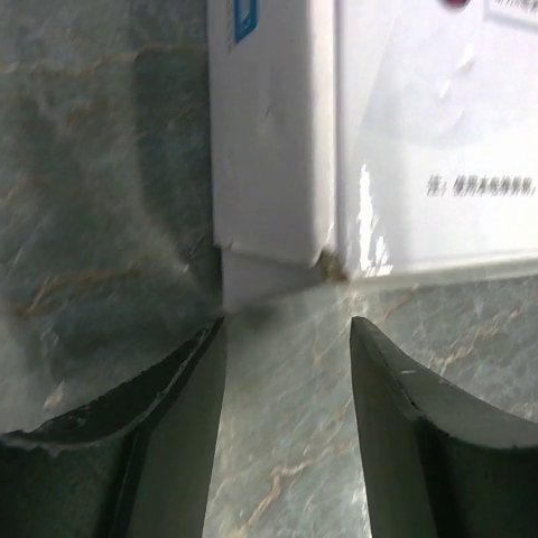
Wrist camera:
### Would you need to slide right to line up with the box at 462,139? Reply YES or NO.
YES

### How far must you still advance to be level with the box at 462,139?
Around 1.1 centimeters

